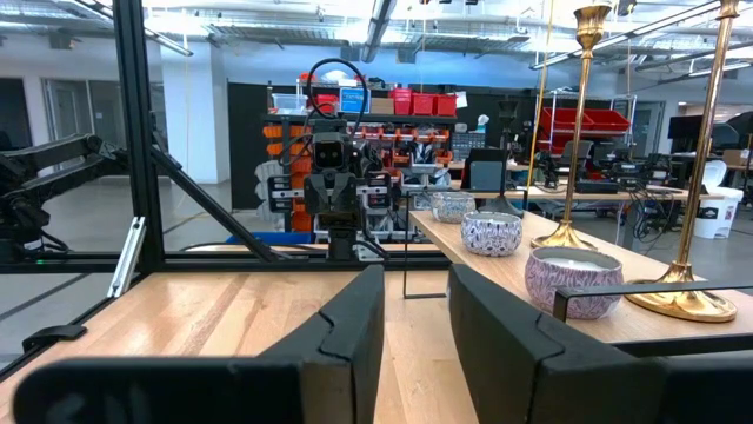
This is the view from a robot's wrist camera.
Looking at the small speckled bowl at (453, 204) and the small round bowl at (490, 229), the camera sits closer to the small round bowl.
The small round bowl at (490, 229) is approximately 5.9 centimetres in width.
